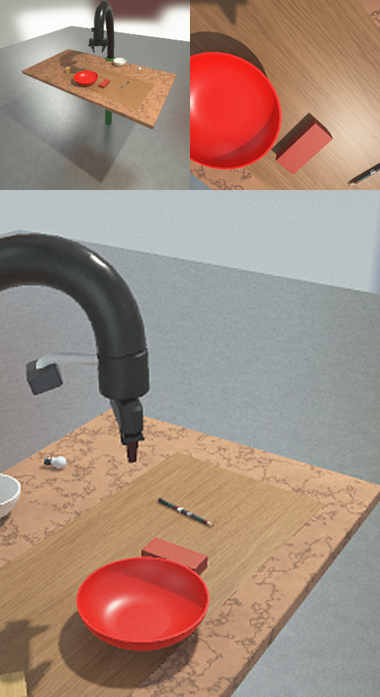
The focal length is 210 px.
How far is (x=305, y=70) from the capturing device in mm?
321

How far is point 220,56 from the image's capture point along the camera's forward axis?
0.286 metres

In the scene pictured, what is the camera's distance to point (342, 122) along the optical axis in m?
0.341

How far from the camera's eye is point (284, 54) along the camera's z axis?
12.43 inches

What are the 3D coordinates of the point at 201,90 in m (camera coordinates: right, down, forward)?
(-0.133, -0.006, 0.327)

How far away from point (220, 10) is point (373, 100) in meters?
0.268

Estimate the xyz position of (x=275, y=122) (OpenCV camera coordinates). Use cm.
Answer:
(-1.5, 4.2, 31.1)

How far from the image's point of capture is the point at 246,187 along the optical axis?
37.9cm

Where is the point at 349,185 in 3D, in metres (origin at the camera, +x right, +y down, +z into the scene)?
(0.118, 0.164, 0.366)

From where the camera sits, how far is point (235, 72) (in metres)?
0.313

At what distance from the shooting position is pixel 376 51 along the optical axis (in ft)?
1.023

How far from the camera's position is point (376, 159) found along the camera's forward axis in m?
0.357

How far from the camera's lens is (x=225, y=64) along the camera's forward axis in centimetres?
30.4
